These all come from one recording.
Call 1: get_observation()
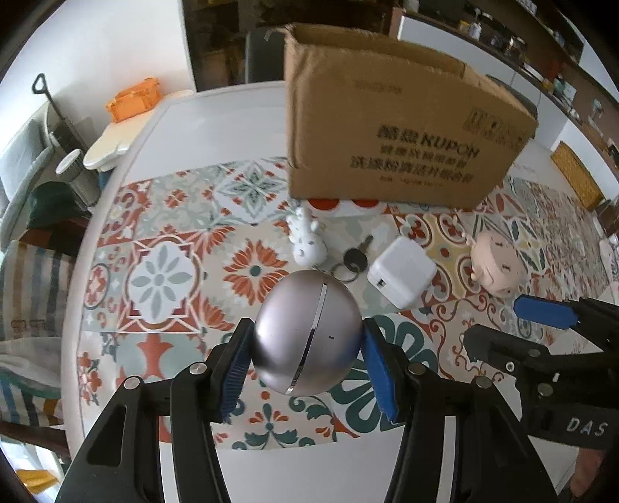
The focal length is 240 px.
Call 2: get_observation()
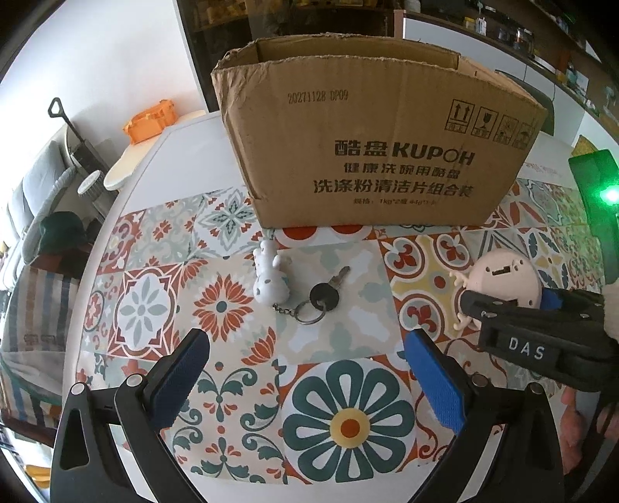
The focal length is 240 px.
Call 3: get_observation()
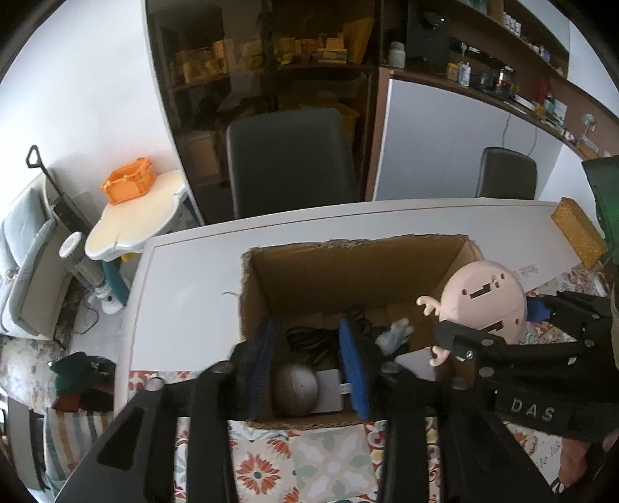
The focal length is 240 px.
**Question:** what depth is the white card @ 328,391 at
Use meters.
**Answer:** 0.229 meters

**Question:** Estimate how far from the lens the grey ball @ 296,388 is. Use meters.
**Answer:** 0.217 meters

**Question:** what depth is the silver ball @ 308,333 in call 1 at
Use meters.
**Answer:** 0.094 meters

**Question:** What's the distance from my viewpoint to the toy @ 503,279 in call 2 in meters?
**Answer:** 0.133 meters

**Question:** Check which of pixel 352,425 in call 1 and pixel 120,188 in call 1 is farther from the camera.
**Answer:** Pixel 120,188 in call 1

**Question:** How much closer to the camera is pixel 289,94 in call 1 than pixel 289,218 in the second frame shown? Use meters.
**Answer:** 0.074 meters

